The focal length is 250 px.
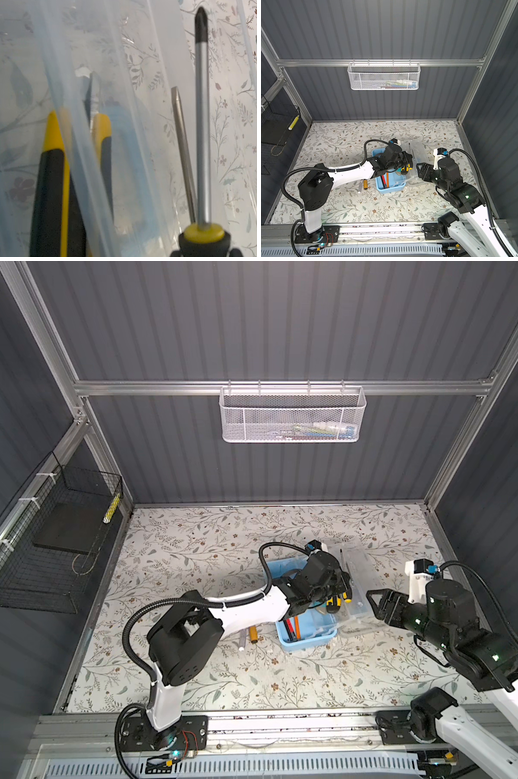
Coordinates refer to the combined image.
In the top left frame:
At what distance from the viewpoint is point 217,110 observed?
12.79 inches

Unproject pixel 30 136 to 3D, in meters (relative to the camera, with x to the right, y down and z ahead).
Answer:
(-0.064, 0.005, 0.208)

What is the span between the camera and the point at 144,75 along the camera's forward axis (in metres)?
0.267

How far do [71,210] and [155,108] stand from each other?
162mm

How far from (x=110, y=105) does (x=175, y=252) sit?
0.168m

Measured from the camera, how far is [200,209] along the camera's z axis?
8.8 centimetres

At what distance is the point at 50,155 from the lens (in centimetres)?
12.6

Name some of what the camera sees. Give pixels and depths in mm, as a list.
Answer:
- black-and-yellow screwdriver [202,128]: 89 mm

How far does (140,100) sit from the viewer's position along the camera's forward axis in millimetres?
260

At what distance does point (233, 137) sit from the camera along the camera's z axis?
33.6 cm

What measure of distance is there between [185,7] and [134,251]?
0.265 meters

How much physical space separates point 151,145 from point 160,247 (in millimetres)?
93

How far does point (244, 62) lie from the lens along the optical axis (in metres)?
0.378

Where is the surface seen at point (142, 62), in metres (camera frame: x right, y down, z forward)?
(0.016, -0.063, 0.267)

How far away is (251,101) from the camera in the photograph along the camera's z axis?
375 millimetres
